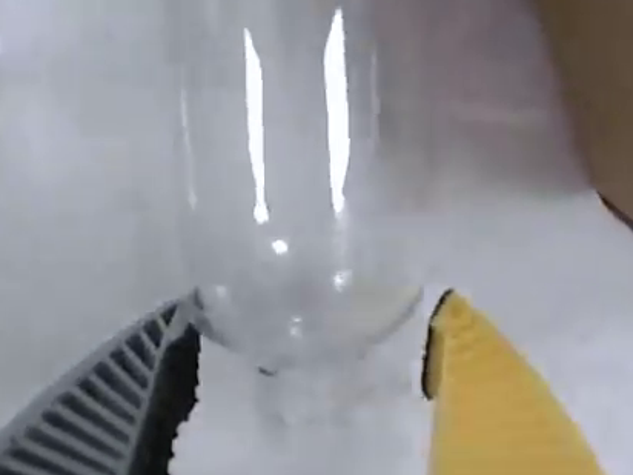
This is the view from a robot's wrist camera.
From this vantage point, how far off is the spot at (616, 297)? Tell me briefly. -> Estimated at 137 mm.
depth of the spot at (603, 389)
Tell me briefly. -> Roughly 143 mm from the viewpoint.
Measure the spot at (209, 392) to the spot at (632, 249), straight line. Tell me briefly. -> I get 87 mm.
Next, the distance between the spot at (579, 255) and the spot at (603, 389). Tell me briefly. -> Straight line: 28 mm.
Please tell me the depth of the spot at (223, 451) as seen from the camera. Tell me briefly. -> 148 mm or so.
How far does the spot at (209, 392) lie from the point of view of this shot? Tell me briefly. -> 145 mm, roughly.
